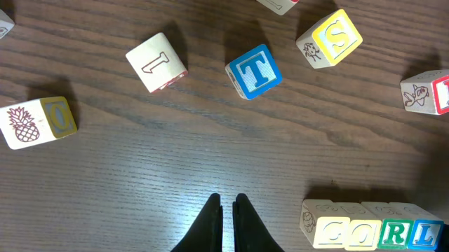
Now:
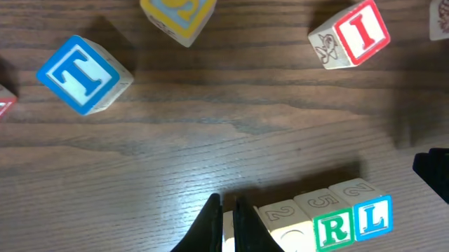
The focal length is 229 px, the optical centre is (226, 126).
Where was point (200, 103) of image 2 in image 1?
[309, 111]
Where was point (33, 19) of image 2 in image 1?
[217, 21]
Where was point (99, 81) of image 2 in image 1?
[267, 79]
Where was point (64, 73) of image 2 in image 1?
[247, 67]
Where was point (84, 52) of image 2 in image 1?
[264, 57]
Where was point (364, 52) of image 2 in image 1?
[446, 107]
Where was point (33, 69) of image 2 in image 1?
[204, 55]
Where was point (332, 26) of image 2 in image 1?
[431, 82]
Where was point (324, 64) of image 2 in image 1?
[406, 106]
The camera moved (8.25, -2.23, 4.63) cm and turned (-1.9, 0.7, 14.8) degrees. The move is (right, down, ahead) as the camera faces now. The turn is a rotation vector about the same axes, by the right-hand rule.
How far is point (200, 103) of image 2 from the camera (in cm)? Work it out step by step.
Match in image 1: (309, 111)
Lens distortion: small
Without the rotation = (309, 111) rotated by (1.9, -0.7, -14.8) degrees = (299, 83)
Parallax in x = 299 − 200 = 99 px
Pixels from centre = 299 − 226 = 73 px
Depth = (focal length × move right − pixels from centre × move ahead) ÷ parallax = (229 × 8.25 − 73 × 4.63) ÷ 99 = (1889.25 − 337.99) ÷ 99 = 1551.26 ÷ 99 = 15.7 cm
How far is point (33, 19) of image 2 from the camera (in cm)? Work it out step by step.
Match in image 1: (217, 21)
Lens distortion: small
Without the rotation = (217, 21) rotated by (1.9, -0.7, -14.8) degrees = (186, 18)
Parallax in x = 186 − 33 = 153 px
Pixels from centre = 186 − 226 = -40 px
Depth = (focal length × move right − pixels from centre × move ahead) ÷ parallax = (229 × 8.25 − (-40) × 4.63) ÷ 153 = (1889.25 − (-185.2)) ÷ 153 = 2074.45 ÷ 153 = 13.6 cm
